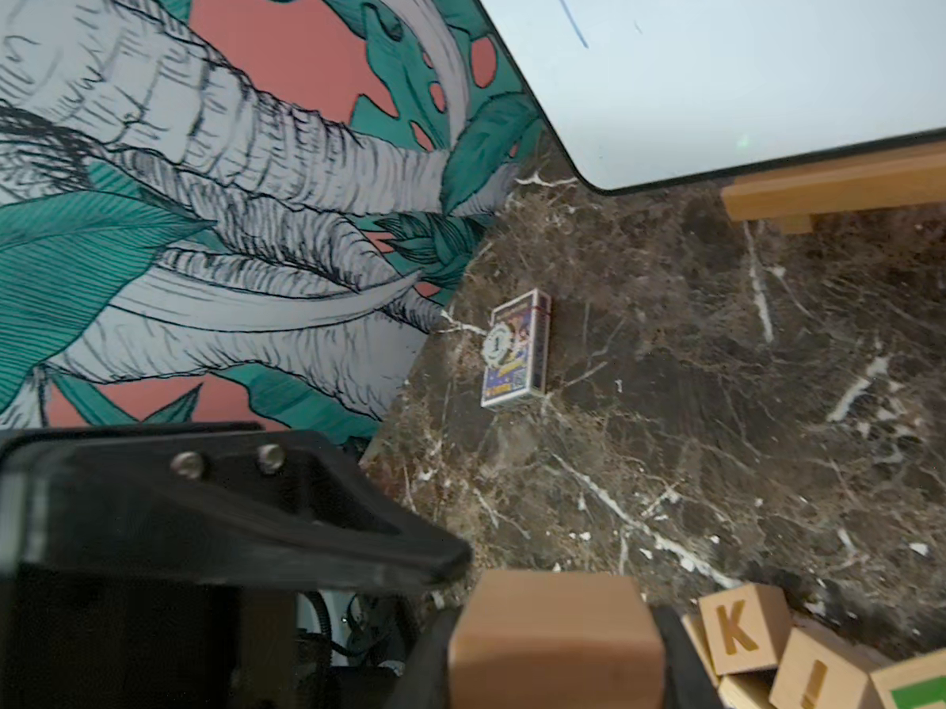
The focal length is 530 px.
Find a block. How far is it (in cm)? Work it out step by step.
Position in the image: (555, 652)
Edge pixels: (448, 674), (665, 679)
Size in the image = √((665 − 448)² + (679 − 674)²) = 217 px
Actual size ≈ 3.0 cm
Distance from the camera = focal length × actual size / size in the image = 530 × 3.0 / 217 = 7.3 cm
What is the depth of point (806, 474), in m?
0.267
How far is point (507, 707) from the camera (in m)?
0.074
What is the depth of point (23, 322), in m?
0.456
